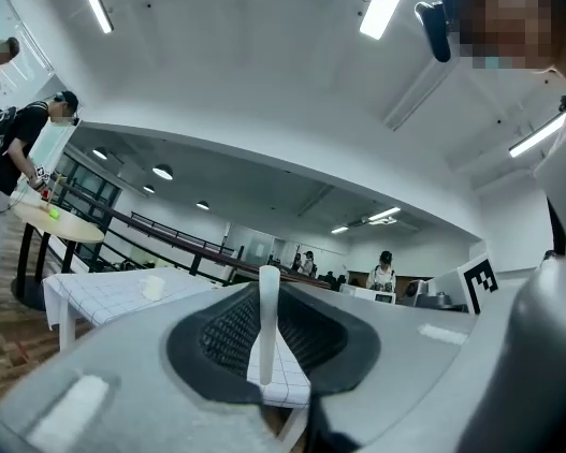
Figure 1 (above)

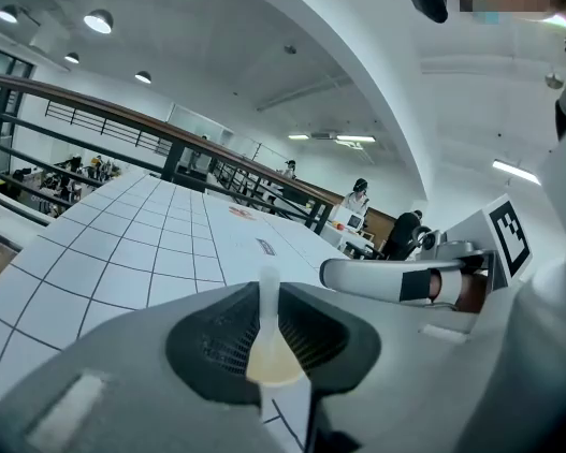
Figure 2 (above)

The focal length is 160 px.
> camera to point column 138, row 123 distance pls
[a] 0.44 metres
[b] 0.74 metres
[a] 0.44 metres
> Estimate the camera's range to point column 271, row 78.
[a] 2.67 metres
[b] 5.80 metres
[a] 2.67 metres
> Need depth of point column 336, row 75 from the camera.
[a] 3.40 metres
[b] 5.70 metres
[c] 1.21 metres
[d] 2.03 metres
[d] 2.03 metres
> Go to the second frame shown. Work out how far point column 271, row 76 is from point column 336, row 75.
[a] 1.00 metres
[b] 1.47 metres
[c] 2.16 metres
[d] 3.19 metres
[b] 1.47 metres
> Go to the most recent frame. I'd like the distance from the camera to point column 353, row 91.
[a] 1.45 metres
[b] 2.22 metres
[b] 2.22 metres
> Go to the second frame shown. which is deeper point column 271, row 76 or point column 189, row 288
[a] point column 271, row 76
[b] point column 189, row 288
[a] point column 271, row 76
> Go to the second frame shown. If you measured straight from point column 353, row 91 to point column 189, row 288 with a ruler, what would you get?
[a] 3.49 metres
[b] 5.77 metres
[a] 3.49 metres
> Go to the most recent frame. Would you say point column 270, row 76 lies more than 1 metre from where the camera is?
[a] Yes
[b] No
[a] Yes
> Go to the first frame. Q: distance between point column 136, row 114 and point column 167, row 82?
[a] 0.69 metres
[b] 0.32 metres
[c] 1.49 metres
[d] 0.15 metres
[a] 0.69 metres
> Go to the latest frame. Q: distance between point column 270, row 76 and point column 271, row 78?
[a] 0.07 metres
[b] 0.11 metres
[a] 0.07 metres
